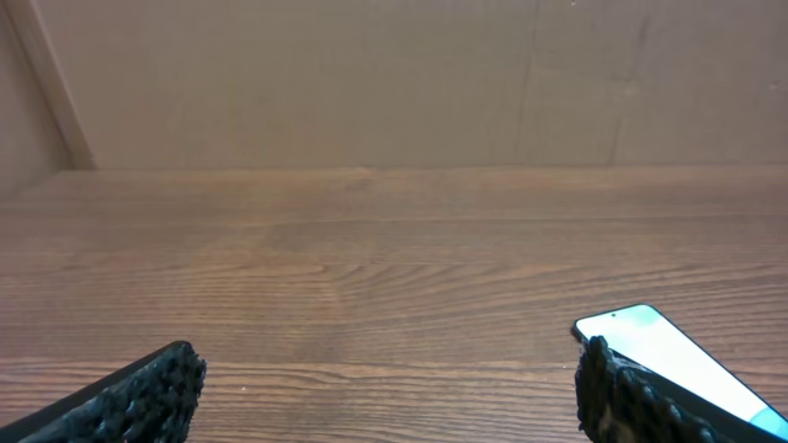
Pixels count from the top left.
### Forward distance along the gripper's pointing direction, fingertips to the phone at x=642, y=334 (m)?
0.166 metres

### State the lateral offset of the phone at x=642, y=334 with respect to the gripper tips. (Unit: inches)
right by 7.5 inches

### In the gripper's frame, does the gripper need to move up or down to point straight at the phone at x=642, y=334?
down

